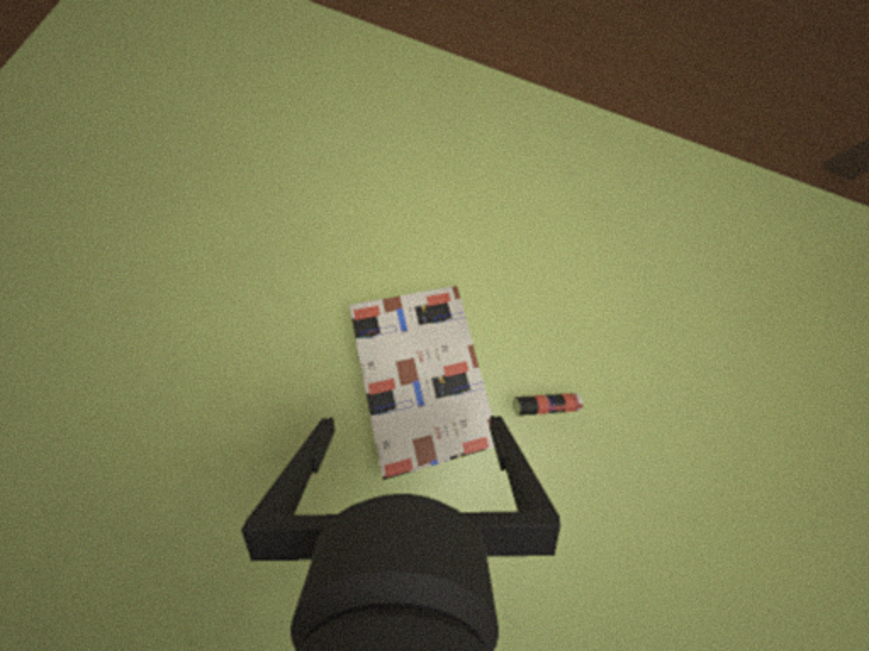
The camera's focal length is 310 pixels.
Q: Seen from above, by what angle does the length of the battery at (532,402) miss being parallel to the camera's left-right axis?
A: around 4°
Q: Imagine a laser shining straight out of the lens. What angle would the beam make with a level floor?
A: around 74°
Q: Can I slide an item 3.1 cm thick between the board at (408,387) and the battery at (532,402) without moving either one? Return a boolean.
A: false
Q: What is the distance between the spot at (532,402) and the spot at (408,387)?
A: around 9.2 cm
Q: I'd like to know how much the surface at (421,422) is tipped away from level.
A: around 0°
